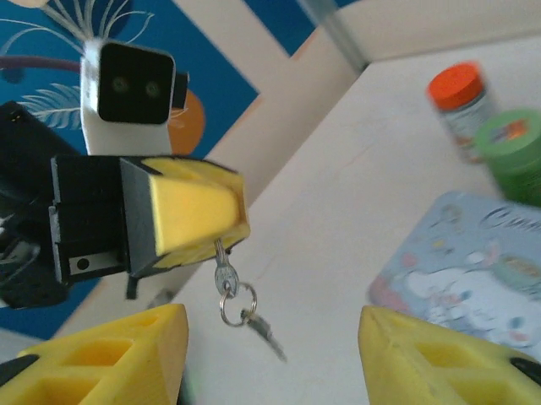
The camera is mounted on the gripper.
Input: Should the hand be moved left or right to match up with the key at pixel (223, 256)?
Output: left
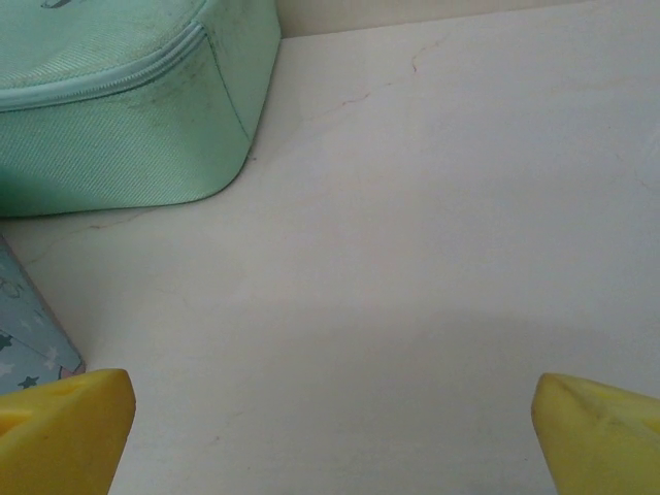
Input: Should the hand be moved left or right to match up with the mint green case at pixel (113, 93)?
Output: left
